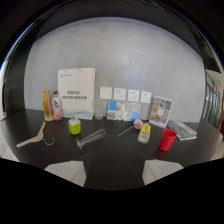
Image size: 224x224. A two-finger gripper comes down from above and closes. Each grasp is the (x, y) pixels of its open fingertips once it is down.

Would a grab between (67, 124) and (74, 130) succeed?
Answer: Yes

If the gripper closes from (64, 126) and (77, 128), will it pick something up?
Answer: No

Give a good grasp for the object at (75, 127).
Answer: [[66, 124], [81, 120]]

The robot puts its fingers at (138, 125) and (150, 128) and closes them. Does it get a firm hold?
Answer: No

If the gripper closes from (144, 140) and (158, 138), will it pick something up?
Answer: No

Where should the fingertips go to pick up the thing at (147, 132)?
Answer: [[138, 130], [150, 133]]

